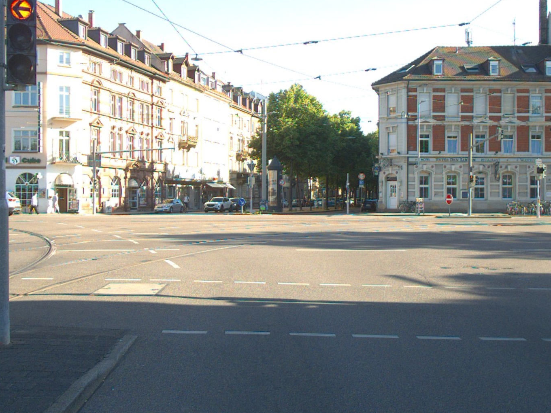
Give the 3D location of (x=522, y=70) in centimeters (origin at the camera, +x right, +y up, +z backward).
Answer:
(2229, 1169, -5892)

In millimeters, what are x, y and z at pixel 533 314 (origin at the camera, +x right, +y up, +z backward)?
(3366, -1340, -8585)

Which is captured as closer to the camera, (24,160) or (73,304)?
(73,304)

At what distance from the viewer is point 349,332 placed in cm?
722

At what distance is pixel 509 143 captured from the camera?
193 ft

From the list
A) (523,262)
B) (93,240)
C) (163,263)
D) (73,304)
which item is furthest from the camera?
(93,240)

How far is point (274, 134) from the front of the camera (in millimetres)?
68699

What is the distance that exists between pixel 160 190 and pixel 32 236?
54.8m

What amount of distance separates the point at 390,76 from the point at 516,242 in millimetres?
42689

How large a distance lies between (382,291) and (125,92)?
199ft

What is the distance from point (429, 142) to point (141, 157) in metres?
31.2

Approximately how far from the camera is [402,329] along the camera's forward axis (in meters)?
7.35

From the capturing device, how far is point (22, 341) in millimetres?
6357

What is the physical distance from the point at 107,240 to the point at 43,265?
20.9 ft

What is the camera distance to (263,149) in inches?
2426

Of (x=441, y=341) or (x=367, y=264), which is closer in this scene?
(x=441, y=341)

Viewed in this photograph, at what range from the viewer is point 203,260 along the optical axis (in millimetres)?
13635

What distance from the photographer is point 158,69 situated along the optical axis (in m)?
76.2

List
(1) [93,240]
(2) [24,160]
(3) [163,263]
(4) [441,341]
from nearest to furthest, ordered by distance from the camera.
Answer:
(4) [441,341], (3) [163,263], (1) [93,240], (2) [24,160]

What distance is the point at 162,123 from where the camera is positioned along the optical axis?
247ft

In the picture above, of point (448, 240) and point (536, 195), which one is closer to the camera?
point (448, 240)

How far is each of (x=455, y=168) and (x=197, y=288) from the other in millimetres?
51283

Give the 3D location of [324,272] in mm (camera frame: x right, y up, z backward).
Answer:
(920, -1180, -12238)
